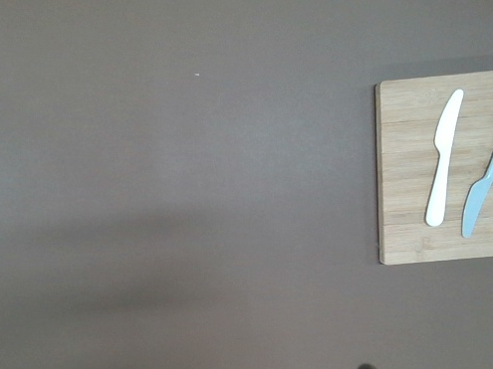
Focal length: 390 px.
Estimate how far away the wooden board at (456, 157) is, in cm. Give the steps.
Physical span ≈ 23.6 cm
Endpoints: (455, 75), (459, 257)
Span in pixels = √((459 − 455)² + (257 − 75)²) = 182 px
Depth = focal length × physical span / span in pixels = 390 × 23.6 / 182 = 50.6 cm
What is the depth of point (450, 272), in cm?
53.4
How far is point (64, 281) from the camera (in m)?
0.54
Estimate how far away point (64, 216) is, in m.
0.52
